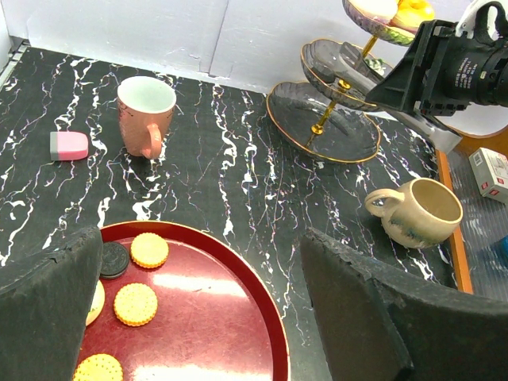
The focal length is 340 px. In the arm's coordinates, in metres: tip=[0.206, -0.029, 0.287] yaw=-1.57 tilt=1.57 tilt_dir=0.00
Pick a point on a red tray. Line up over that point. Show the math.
Red tray: pixel (213, 337)
Where the gripper would land: (141, 373)
Offset right in the image ~ 0.077 m
Offset up in the image ~ 0.042 m
Image right, in the arm's axes = (cos(yaw), sin(yaw)) = (cos(-1.57), sin(-1.57)) = (0.001, -1.000)
Image up, in the arm's axes = (-sin(yaw), cos(yaw)) = (1.000, 0.001)
Move = offset right * image right + offset up * image up = 0.077 * (0.001, -1.000) + 0.042 * (1.000, 0.001) = (0.042, -0.077) m
Target = tip + move = (0.206, -0.029) + (0.042, -0.077) = (0.248, -0.106) m
Length of the move = sqrt(0.042**2 + (-0.077)**2) = 0.088 m
Lined up before moving (within 0.02 m)? 0.088 >= 0.02, so no
